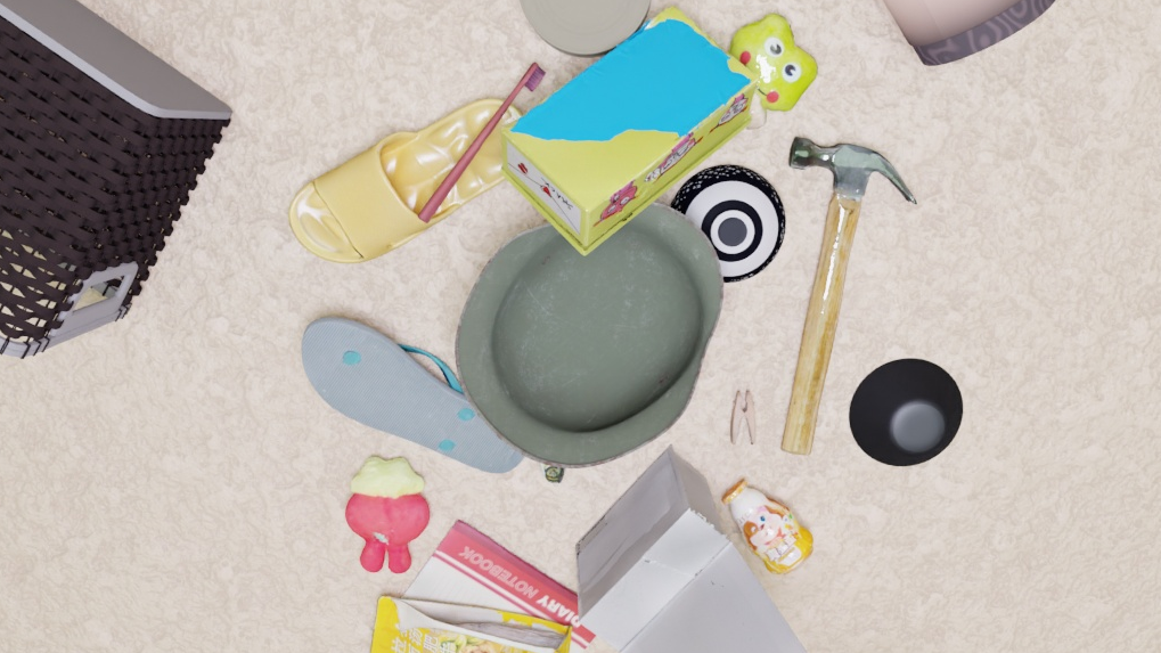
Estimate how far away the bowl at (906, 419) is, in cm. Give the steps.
Opposite edges: (848, 412), (962, 412)
Physical size across the view ≈ 12.1 cm
Size in pixels = 962 - 848 = 114 px
Focal length ≈ 1050 px
Distance = focal length × physical size / size in pixels = 1050 × 12.1 / 114 = 111.4 cm
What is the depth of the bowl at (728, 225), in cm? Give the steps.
Opposite edges: (700, 170), (767, 266)
Physical size across the view ≈ 11.7 cm
Size in pixels = √((767 - 700)² + (266 - 170)²) = 117 px
Distance = focal length × physical size / size in pixels = 1050 × 11.7 / 117 = 105.0 cm
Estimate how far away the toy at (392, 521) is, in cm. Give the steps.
Opposite edges: (396, 456), (395, 573)
Physical size across the view ≈ 12.8 cm
Size in pixels = √((396 - 395)² + (573 - 456)²) = 117 px
Distance = focal length × physical size / size in pixels = 1050 × 12.8 / 117 = 114.9 cm
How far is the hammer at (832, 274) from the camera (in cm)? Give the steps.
Opposite edges: (808, 138), (802, 454)
Physical size across the view ≈ 33.0 cm
Size in pixels = √((808 - 802)² + (454 - 138)²) = 316 px
Distance = focal length × physical size / size in pixels = 1050 × 33.0 / 316 = 109.7 cm
